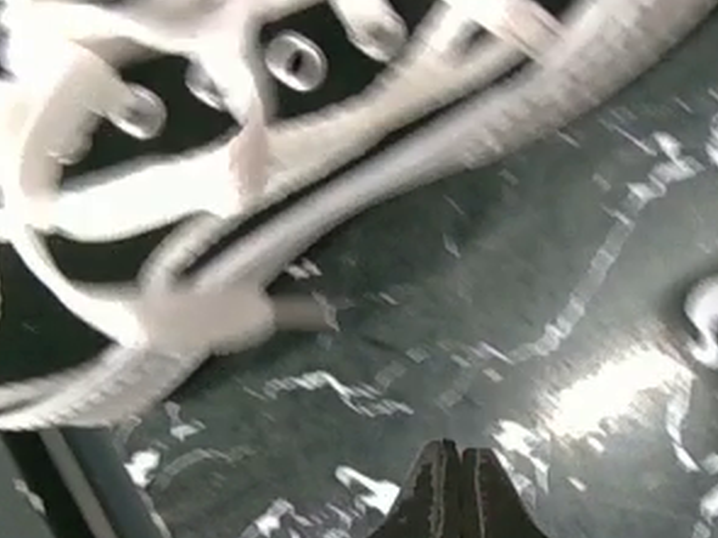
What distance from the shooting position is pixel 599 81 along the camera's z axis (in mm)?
179

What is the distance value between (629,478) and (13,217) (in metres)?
0.137

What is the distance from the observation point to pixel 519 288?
0.215 metres

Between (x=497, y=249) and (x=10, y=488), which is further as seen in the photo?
(x=10, y=488)

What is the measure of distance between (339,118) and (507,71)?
1.19 inches

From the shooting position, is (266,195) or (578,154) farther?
(578,154)

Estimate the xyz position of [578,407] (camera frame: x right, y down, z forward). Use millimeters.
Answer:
(50, 31, 210)

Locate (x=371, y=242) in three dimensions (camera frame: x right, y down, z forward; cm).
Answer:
(0.4, -0.6, 23.5)

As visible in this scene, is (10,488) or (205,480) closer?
(205,480)

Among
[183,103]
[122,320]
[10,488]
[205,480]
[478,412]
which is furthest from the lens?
[10,488]

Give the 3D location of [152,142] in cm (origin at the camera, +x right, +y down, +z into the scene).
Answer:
(-3.6, -2.2, 17.6)

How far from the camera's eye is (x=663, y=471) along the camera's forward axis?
20.1 centimetres

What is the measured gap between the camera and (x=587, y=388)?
0.685 ft

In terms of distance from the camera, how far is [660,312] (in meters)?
0.198

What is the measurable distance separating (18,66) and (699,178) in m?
0.131

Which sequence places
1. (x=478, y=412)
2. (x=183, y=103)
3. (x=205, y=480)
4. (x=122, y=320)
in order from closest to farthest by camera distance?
1. (x=183, y=103)
2. (x=122, y=320)
3. (x=478, y=412)
4. (x=205, y=480)

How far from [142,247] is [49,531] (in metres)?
0.165

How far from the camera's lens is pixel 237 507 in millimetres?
270

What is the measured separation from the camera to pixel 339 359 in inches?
9.63

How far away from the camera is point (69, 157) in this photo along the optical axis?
0.179 m

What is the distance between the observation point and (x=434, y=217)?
0.225 meters

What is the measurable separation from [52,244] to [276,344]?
84 mm

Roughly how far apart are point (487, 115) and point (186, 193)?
56 millimetres
